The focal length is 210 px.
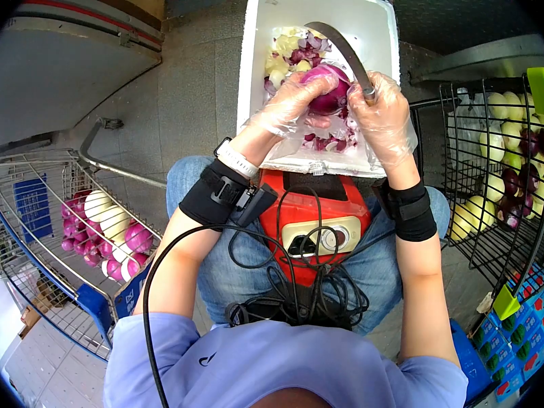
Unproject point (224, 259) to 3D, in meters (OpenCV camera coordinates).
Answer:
(-0.083, 0.098, 0.353)

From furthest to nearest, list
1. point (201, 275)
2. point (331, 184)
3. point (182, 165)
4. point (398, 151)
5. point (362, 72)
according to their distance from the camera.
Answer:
point (331, 184) → point (201, 275) → point (182, 165) → point (398, 151) → point (362, 72)

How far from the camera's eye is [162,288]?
21.9 cm

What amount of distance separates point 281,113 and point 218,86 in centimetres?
71.3

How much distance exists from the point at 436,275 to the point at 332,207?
0.273 m

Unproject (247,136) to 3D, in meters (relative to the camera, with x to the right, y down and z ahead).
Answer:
(-0.030, -0.084, 0.248)

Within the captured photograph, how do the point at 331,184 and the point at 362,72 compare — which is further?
the point at 331,184

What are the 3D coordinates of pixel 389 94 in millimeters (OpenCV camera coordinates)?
(136, -125, 188)

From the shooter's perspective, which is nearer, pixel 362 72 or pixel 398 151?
pixel 362 72

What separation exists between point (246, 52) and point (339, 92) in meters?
0.378

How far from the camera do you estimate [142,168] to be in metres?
0.939

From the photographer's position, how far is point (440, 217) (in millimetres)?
286

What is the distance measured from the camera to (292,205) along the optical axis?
561 mm

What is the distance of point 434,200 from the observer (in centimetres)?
29.6

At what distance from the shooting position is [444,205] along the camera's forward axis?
0.290 metres

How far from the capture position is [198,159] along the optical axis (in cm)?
33.4

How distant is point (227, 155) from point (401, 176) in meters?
0.230

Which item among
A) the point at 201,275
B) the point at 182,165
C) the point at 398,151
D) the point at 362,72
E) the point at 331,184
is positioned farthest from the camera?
the point at 331,184

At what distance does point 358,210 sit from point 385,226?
96mm

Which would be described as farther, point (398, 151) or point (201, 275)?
point (201, 275)

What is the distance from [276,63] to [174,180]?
25.53 inches

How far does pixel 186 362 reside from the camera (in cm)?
16.8

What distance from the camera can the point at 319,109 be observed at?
259mm
